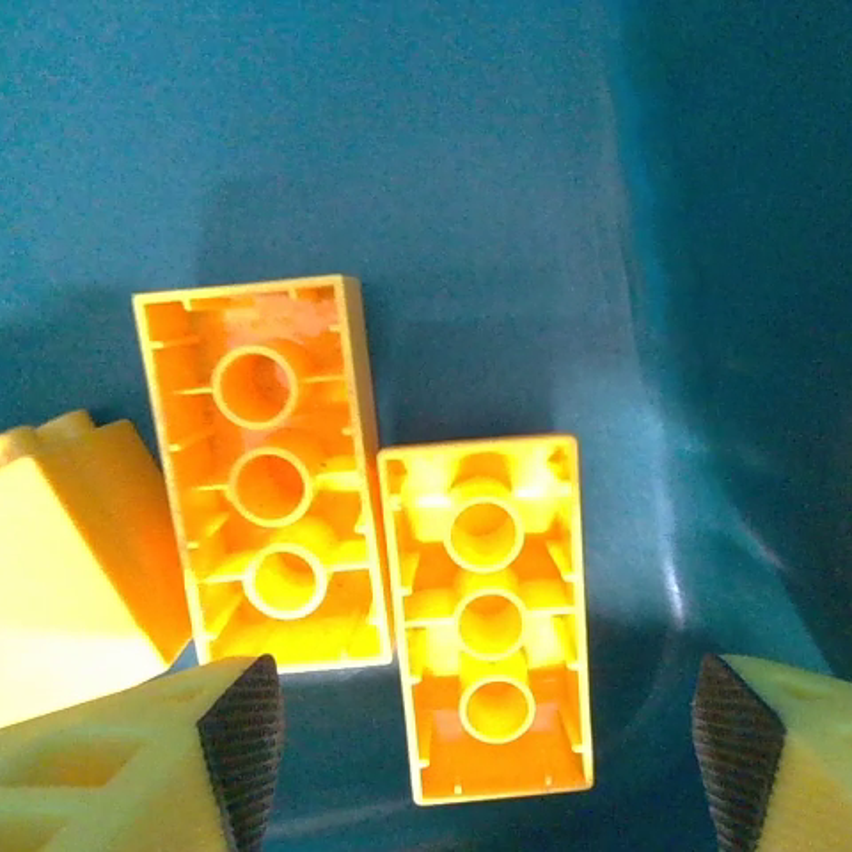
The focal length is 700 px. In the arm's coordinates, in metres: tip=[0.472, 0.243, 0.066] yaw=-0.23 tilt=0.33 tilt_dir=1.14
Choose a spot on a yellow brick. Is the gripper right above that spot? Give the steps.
Yellow brick: at (485, 613)
Spot straight below the gripper: (478, 621)
Error right in the image ~ 0.001 m
Error up in the image ~ -0.001 m
Image right, in the arm's axes = (cos(yaw), sin(yaw)) = (cos(-0.23), sin(-0.23)) = (0.974, -0.228)
Image up, in the arm's axes = (-sin(yaw), cos(yaw)) = (0.228, 0.974)
Move = error right * image right + error up * image up = 0.001 * (0.974, -0.228) + (-0.001) * (0.228, 0.974) = (0.001, -0.001) m
Goal = tip + move = (0.472, 0.243) + (0.001, -0.001) = (0.473, 0.242) m
Distance to move = sqrt(0.001**2 + (-0.001)**2) = 0.001 m
Lined up (within 0.02 m)? 0.001 < 0.02, so yes
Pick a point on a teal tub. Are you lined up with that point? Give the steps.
Teal tub: at (796, 267)
Spot straight below the gripper: (478, 621)
Error right in the image ~ 0.040 m
Error up in the image ~ 0.056 m
Image right, in the arm's axes = (cos(yaw), sin(yaw)) = (cos(-0.23), sin(-0.23)) = (0.974, -0.228)
Image up, in the arm's axes = (-sin(yaw), cos(yaw)) = (0.228, 0.974)
Move = error right * image right + error up * image up = 0.040 * (0.974, -0.228) + 0.056 * (0.228, 0.974) = (0.052, 0.045) m
Goal = tip + move = (0.472, 0.243) + (0.052, 0.045) = (0.524, 0.288) m
Distance to move = sqrt(0.052**2 + 0.045**2) = 0.069 m
Lined up (within 0.02 m)? 0.069 >= 0.02, so no
